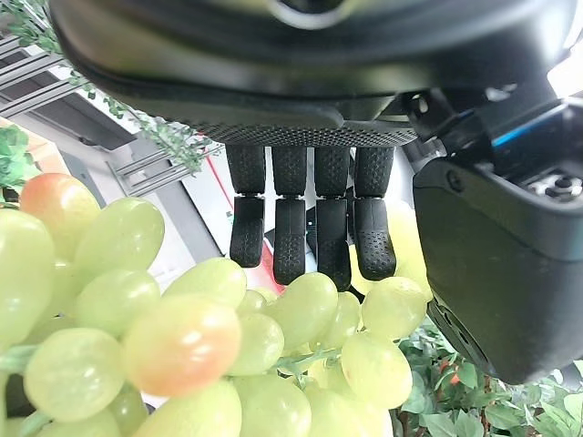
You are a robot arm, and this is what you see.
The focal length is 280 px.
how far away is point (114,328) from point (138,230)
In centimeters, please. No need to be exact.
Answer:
Just about 3 cm.
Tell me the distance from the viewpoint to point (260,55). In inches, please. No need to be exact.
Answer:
2 in or so.
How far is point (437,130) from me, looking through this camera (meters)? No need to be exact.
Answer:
0.06 m, roughly.
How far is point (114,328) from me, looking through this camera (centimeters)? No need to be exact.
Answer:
Its depth is about 8 cm.
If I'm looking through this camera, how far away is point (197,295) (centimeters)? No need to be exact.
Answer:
8 cm from the camera.
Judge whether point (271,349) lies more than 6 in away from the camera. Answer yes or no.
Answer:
No.
